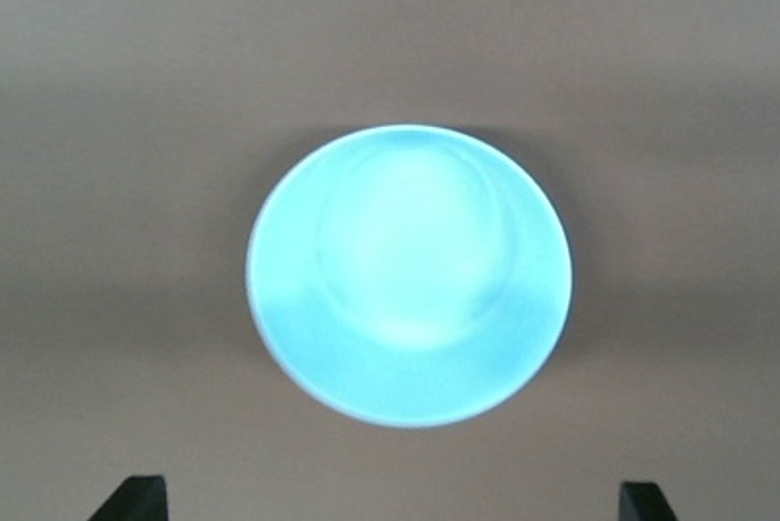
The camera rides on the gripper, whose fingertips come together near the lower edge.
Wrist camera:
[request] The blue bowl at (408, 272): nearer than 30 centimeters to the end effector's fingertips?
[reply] Yes
